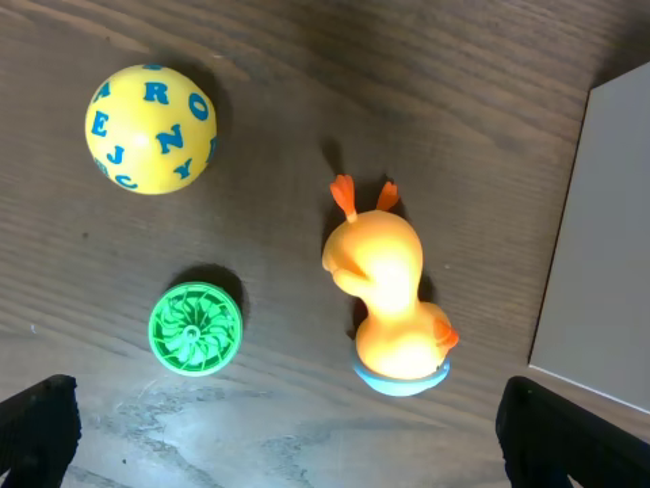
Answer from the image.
(1) Would the green disc toy be too far away for the gripper fingertips to reach if they can move at most 20 centimetres in a straight line? Write 1 for yes and 0 for no.
Solution: 0
(2) Which way, up or down in the image, would the green disc toy have to slide to end up at the yellow ball?
Solution: up
(3) The gripper should line up with the yellow ball; which way should it move sideways?
Solution: left
